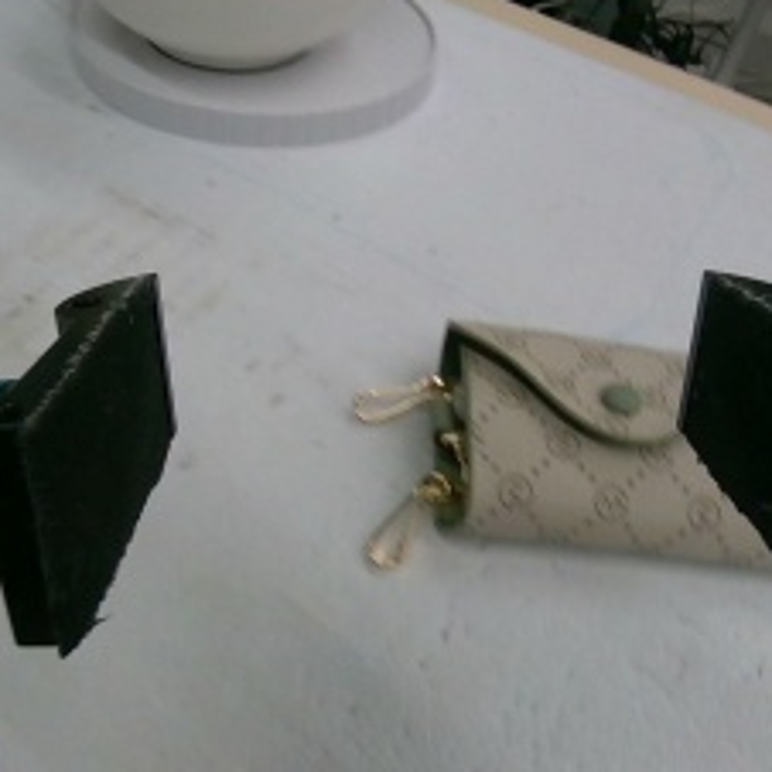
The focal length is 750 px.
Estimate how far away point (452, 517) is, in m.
0.189
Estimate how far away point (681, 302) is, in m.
0.266
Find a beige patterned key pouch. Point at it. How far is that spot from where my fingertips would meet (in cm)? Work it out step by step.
Where the fingertips would meet: at (426, 404), depth ≈ 11.2 cm
Beige patterned key pouch: at (568, 466), depth ≈ 18.3 cm
Forward = object depth - fingertip depth = 18.3 - 11.2 = 7.1 cm
Right of the fingertips ≈ 4.1 cm
Down from the fingertips ≈ 1.9 cm
Distance = √(forward² + right² + down²) = √(7.1² + 4.1² + 1.9²) = 8.4 cm
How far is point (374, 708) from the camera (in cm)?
16.3
